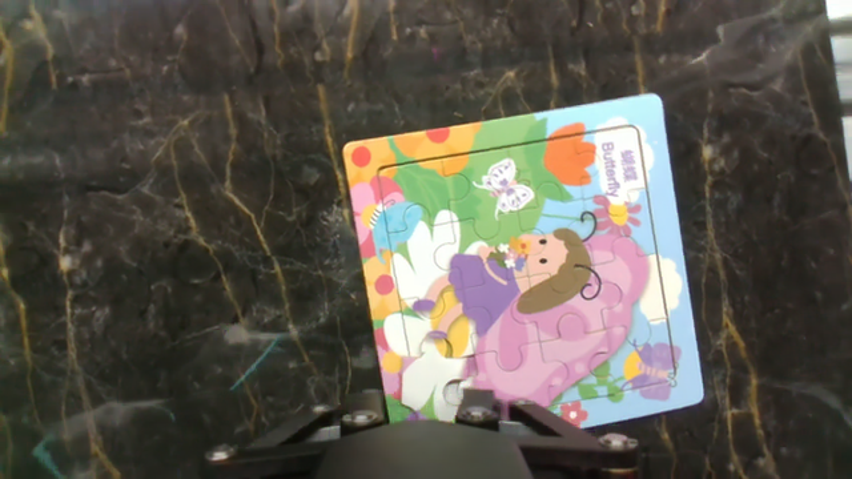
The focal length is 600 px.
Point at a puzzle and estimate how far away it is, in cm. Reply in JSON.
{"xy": [519, 232], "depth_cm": 27.5}
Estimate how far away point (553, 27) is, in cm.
27.5
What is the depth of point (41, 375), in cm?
26.0
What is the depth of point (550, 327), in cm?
27.8
